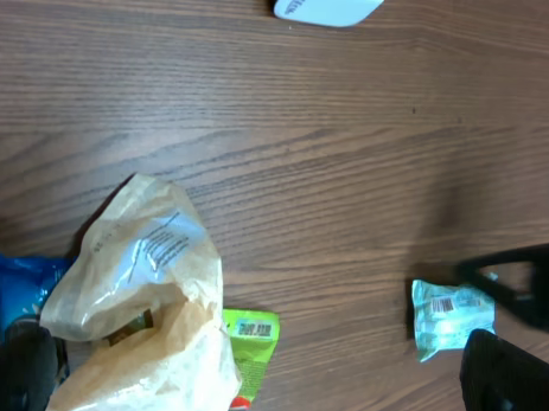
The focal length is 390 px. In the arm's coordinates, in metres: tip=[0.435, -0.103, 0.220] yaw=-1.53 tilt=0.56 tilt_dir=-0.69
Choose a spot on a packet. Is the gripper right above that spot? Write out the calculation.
Packet: pixel (453, 308)
Spot straight below the gripper: (153, 256)
Error right in the image ~ 0.316 m
Error up in the image ~ -0.080 m
Image right, in the arm's axes = (cos(yaw), sin(yaw)) = (cos(-1.53), sin(-1.53)) = (0.041, -0.999)
Image up, in the arm's axes = (-sin(yaw), cos(yaw)) = (0.999, 0.041)
Move = error right * image right + error up * image up = 0.316 * (0.041, -0.999) + (-0.080) * (0.999, 0.041) = (-0.067, -0.319) m
Target = tip + move = (0.435, -0.103) + (-0.067, -0.319) = (0.368, -0.422) m
Length of the move = sqrt((-0.067)**2 + (-0.319)**2) = 0.326 m
Lined up (within 0.02 m)? 0.326 >= 0.02, so no
